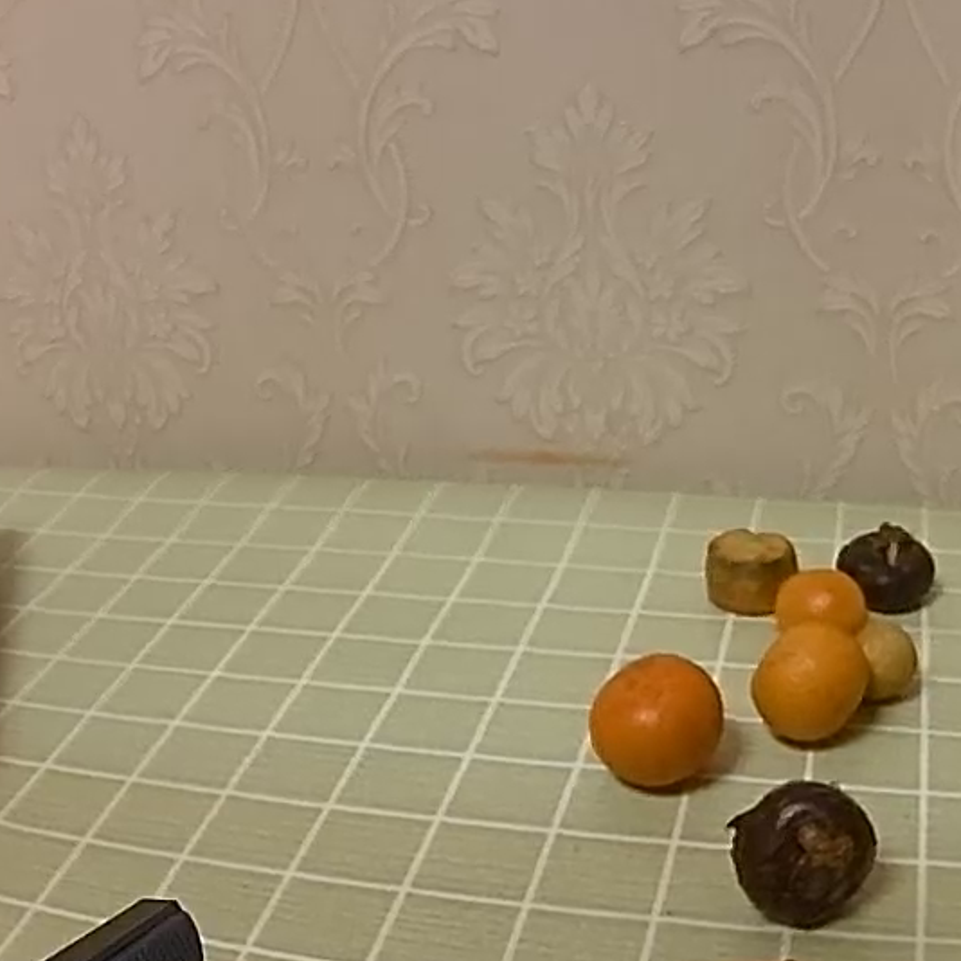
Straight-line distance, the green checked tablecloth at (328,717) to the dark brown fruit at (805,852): 19 cm.
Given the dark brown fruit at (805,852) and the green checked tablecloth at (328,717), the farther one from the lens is the green checked tablecloth.
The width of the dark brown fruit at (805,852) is 4 cm.
